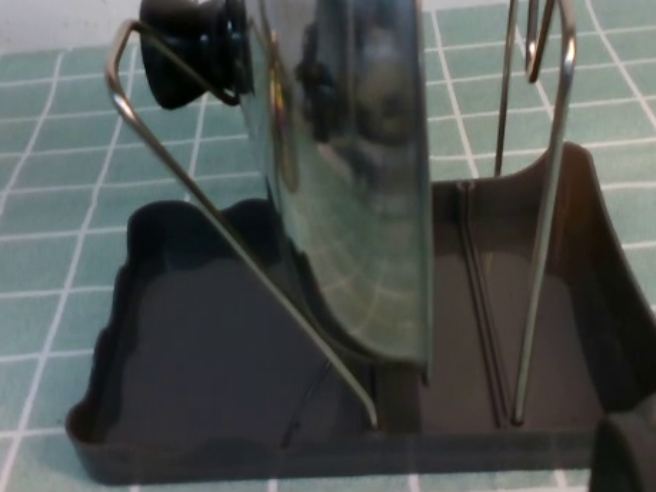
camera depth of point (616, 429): 11.1 cm
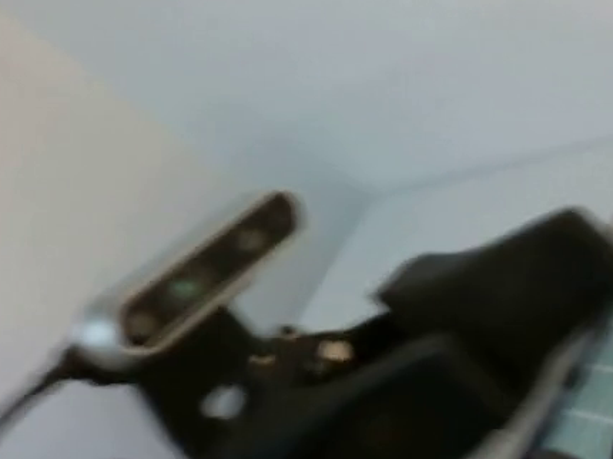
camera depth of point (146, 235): 112.4 cm
